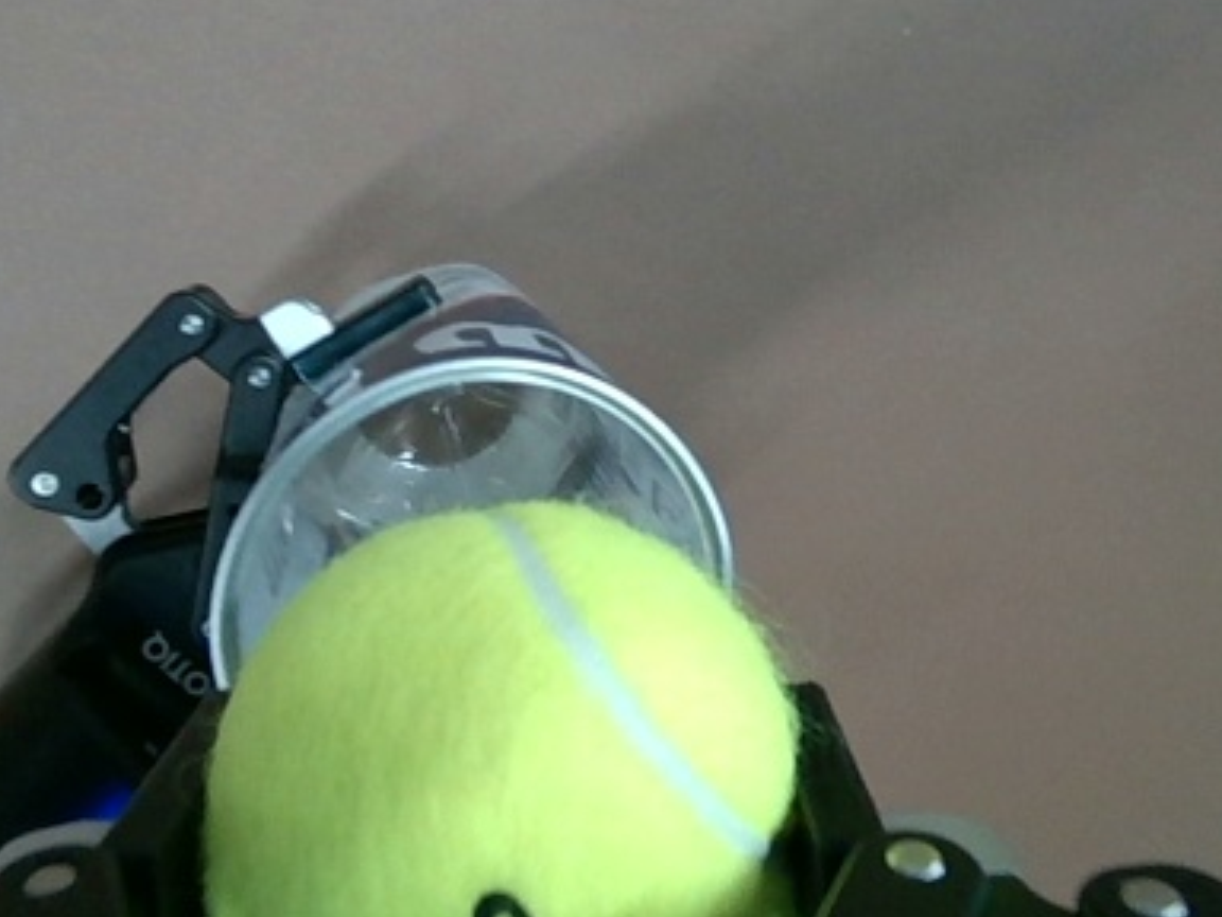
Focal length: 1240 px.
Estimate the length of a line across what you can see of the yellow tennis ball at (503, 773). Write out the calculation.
Physical size ≈ 6.0 cm
Opposite edges: (208, 773), (797, 773)
Size in pixels = 797 - 208 = 589 px
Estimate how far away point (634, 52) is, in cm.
38.4
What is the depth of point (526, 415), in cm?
25.1
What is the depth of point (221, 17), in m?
0.358
